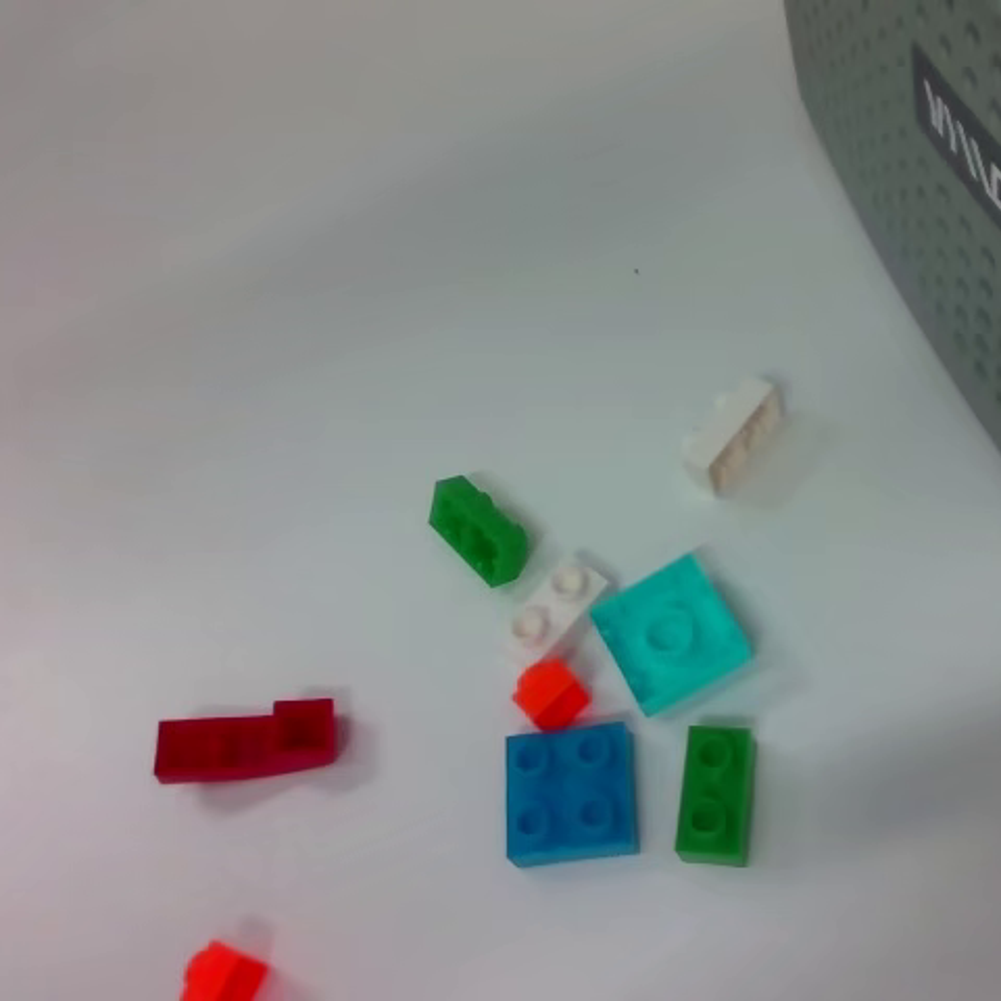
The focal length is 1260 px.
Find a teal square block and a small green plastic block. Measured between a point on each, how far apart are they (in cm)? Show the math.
Teal square block: pixel (672, 637), depth ~ 32.4 cm
Small green plastic block: pixel (474, 526), depth ~ 34.9 cm
Gap across the image ~ 6.0 cm
Depth gap = 34.9 - 32.4 = 2.5 cm
Distance = sqrt(gap across the image**2 + depth gap**2) = sqrt(6.0**2 + 2.5**2) = 6.5 cm
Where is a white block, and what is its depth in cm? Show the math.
Position in the image: (743, 422)
Edges: (696, 478), (772, 383)
Span in the image = sqrt((772 - 696)**2 + (478 - 383)**2) = 122 px
True span ~ 3.4 cm
Distance from the camera = focal length * true span / span in the image = 1260 * 3.4 / 122 = 35.1 cm
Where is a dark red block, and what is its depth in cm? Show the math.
Position in the image: (224, 749)
Edges: (156, 758), (335, 728)
Span in the image = sqrt((335 - 156)**2 + (758 - 728)**2) = 181 px
True span ~ 4.9 cm
Distance from the camera = focal length * true span / span in the image = 1260 * 4.9 / 181 = 34.1 cm
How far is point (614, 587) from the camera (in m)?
0.345
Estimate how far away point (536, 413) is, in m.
0.380
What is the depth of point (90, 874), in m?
0.344
